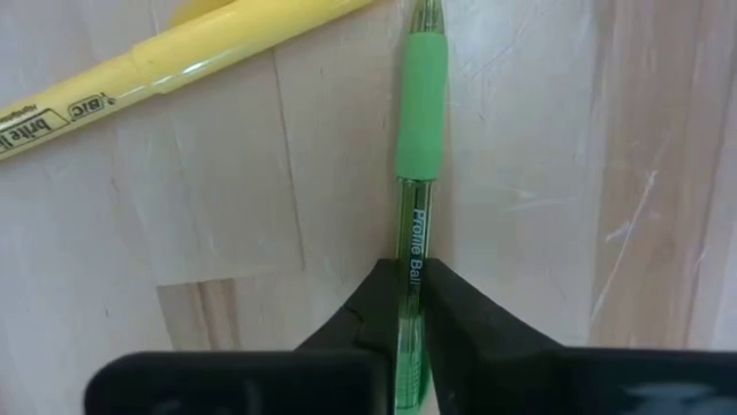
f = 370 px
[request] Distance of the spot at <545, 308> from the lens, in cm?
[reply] 11.8
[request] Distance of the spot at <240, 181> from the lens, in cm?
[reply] 9.8
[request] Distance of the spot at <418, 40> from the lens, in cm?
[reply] 8.8
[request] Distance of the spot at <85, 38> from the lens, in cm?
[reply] 8.6
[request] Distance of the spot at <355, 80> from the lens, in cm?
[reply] 9.3
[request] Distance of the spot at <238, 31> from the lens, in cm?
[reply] 8.3
